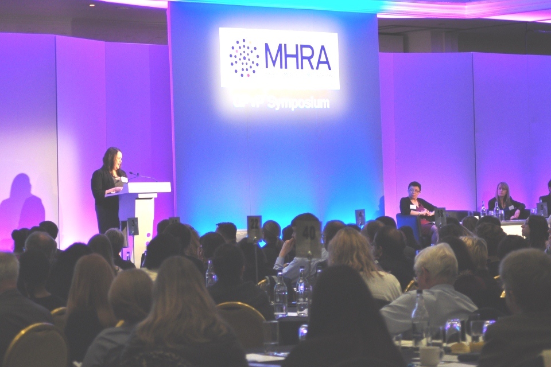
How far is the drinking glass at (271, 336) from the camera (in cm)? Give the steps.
Opposite edges: (270, 320), (272, 353)
True span ≈ 15.1 cm
Apparent span = √((272 − 270)² + (353 − 320)²) = 33 px
Focal length ≈ 1600 px
Depth = focal length × true span ÷ apparent span = 1600 × 15.1 ÷ 33 = 732.1 cm
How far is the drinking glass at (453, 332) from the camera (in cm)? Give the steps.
Opposite edges: (453, 319), (453, 343)
True span ≈ 11.8 cm
Apparent span = 343 − 319 = 24 px
Depth = focal length × true span ÷ apparent span = 1600 × 11.8 ÷ 24 = 786.7 cm
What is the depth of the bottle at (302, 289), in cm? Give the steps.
Opposite edges: (303, 268), (303, 315)
True span ≈ 29.5 cm
Apparent span = 315 − 268 = 47 px
Depth = focal length × true span ÷ apparent span = 1600 × 29.5 ÷ 47 = 1004.3 cm
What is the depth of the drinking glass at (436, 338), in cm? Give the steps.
Opposite edges: (440, 326), (440, 347)
True span ≈ 10.1 cm
Apparent span = 347 − 326 = 21 px
Depth = focal length × true span ÷ apparent span = 1600 × 10.1 ÷ 21 = 769.5 cm
